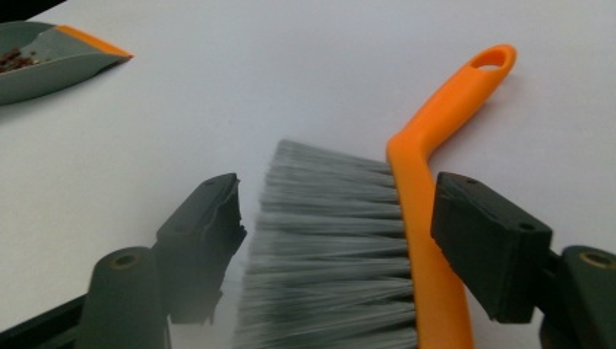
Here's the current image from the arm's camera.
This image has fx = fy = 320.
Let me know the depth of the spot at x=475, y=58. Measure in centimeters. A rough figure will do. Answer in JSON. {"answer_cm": 19}
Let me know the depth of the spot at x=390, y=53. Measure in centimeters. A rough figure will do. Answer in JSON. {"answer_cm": 24}
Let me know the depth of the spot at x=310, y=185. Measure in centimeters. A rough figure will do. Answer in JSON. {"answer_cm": 16}
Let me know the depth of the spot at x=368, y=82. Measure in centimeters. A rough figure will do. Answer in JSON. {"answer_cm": 21}
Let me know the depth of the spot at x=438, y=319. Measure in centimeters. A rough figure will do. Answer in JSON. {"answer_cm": 8}
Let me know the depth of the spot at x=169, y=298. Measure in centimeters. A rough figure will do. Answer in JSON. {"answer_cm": 7}
